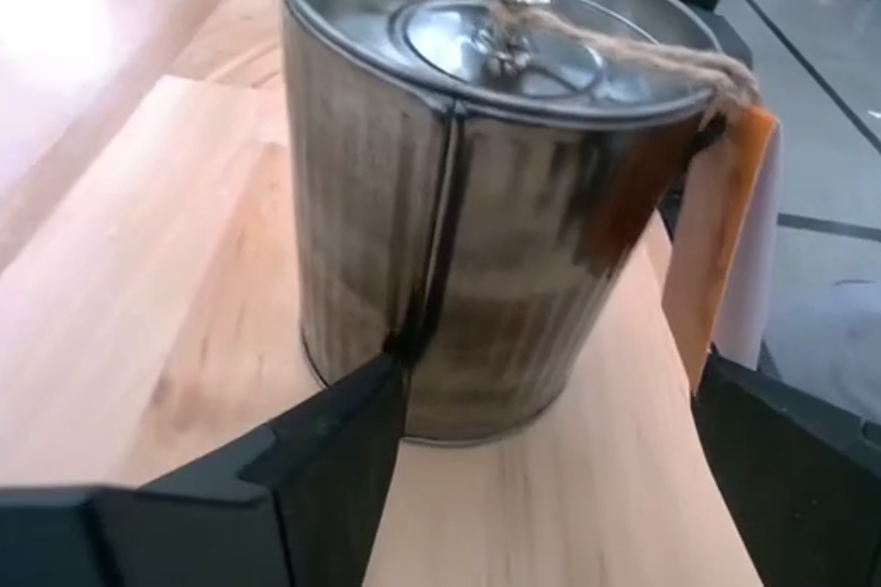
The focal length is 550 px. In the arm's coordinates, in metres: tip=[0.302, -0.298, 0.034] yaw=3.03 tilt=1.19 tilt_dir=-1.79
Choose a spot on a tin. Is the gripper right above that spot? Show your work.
Tin: pixel (548, 383)
Spot straight below the gripper: (504, 473)
Error right in the picture ≈ 0.006 m
Error up in the picture ≈ 0.016 m
Picture right, in the arm's axes = (cos(yaw), sin(yaw)) = (cos(3.03), sin(3.03)) = (-0.994, 0.111)
Picture up, in the arm's axes = (-sin(yaw), cos(yaw)) = (-0.111, -0.994)
Move = error right × picture right + error up × picture up = 0.006 × (-0.994, 0.111) + 0.016 × (-0.111, -0.994) = (-0.008, -0.015) m
New position = tip + move = (0.302, -0.298) + (-0.008, -0.015) = (0.294, -0.313) m
Length of the move = √((-0.008)² + (-0.015)²) = 0.017 m
Lined up (within 0.02 m)? 0.017 < 0.02, so yes
